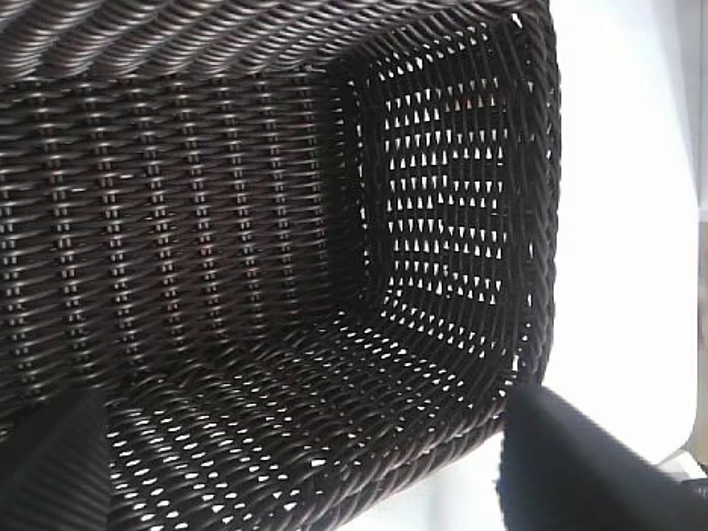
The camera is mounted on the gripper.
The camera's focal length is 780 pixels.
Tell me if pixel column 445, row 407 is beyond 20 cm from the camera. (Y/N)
Y.
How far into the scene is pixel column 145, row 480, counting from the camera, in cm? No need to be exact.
26
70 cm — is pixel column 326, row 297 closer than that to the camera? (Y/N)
Y.
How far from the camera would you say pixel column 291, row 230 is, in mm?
357
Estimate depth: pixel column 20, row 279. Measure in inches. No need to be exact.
11
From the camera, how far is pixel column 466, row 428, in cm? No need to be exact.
31
